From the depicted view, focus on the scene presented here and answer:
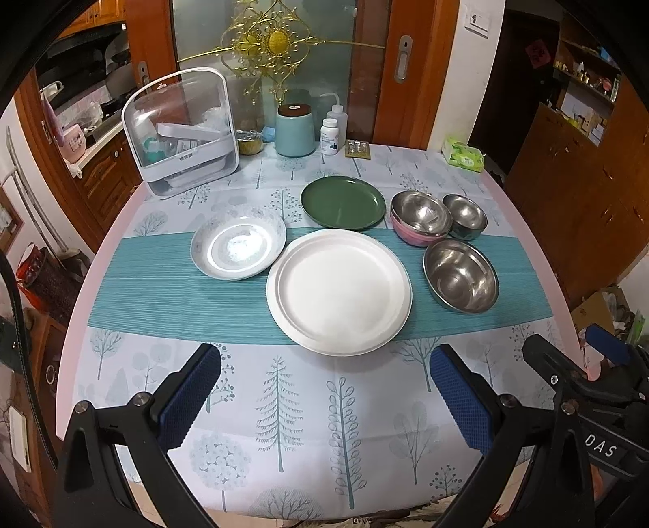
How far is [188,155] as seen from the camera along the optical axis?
0.45 meters

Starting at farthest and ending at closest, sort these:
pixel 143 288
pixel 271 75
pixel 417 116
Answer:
1. pixel 417 116
2. pixel 271 75
3. pixel 143 288

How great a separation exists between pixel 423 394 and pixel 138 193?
822mm

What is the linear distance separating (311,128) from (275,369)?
57.6cm

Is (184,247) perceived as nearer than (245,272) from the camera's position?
No

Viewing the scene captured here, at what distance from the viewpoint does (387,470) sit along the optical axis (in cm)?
24.4

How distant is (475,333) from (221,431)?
0.42 metres

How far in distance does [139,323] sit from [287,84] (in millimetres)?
703

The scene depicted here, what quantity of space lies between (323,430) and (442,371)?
0.24m

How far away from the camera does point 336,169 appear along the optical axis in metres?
0.60

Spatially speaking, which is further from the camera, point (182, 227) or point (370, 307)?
point (182, 227)

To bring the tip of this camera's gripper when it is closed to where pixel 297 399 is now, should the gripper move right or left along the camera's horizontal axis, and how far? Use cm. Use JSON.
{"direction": "left", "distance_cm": 3.3}

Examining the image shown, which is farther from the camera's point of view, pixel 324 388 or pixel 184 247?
pixel 184 247

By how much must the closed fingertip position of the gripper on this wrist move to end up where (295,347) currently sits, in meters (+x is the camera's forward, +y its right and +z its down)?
(0.210, -0.039, 0.067)

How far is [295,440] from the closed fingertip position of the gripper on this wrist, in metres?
0.22

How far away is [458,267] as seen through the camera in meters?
0.41

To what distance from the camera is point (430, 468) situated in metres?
0.24

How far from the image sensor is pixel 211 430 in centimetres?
26.2

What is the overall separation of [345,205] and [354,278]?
17.9 centimetres

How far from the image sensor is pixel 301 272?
16.27 inches

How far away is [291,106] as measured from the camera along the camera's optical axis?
1.787 ft

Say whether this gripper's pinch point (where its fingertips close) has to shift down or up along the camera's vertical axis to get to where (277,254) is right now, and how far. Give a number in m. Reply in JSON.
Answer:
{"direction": "up", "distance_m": 0.069}

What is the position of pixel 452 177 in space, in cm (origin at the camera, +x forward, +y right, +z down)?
(62.3, 37.9, -28.8)

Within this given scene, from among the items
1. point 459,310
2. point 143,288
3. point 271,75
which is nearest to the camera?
point 459,310

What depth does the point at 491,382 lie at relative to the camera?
1.008 ft

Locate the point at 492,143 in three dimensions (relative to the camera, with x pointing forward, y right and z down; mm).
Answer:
(2237, 2096, -1627)

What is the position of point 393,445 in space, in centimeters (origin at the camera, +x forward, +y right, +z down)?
(26.5, 9.3, 22.4)
